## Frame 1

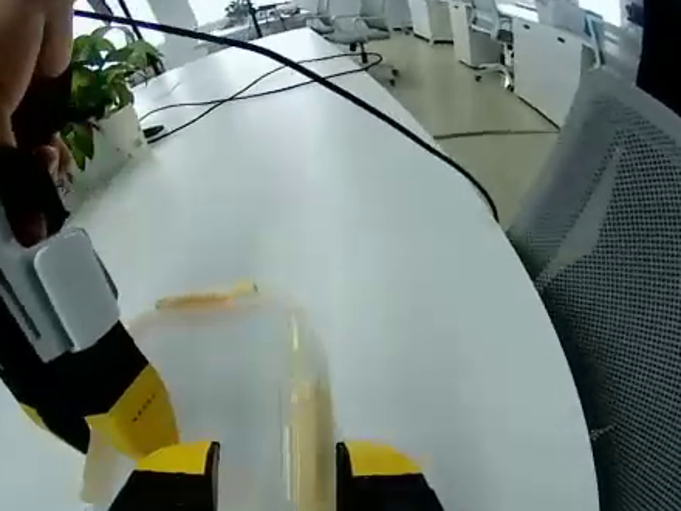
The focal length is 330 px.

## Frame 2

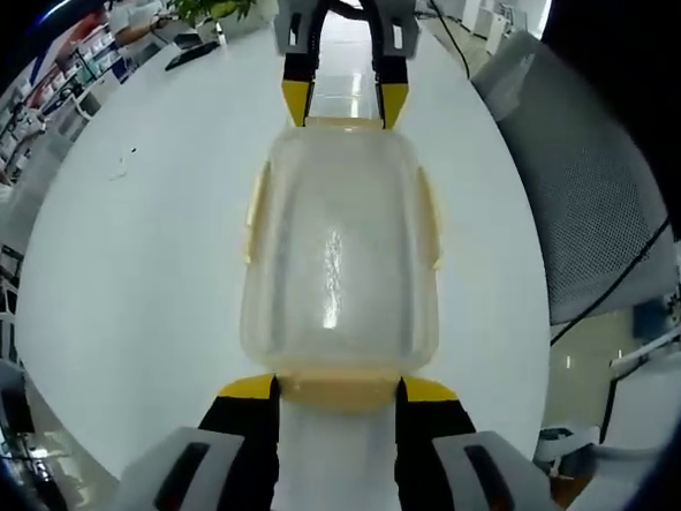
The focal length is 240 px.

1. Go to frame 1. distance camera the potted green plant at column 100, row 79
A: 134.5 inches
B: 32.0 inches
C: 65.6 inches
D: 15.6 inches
D
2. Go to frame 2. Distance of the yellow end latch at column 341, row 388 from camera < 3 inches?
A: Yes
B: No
B
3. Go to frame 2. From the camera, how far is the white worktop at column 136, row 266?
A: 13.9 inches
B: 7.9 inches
B
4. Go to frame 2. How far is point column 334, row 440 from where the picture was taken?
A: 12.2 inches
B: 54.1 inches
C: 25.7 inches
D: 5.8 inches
D
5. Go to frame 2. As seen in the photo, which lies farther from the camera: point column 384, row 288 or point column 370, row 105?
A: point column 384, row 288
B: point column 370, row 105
B
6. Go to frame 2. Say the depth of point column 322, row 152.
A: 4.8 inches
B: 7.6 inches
B
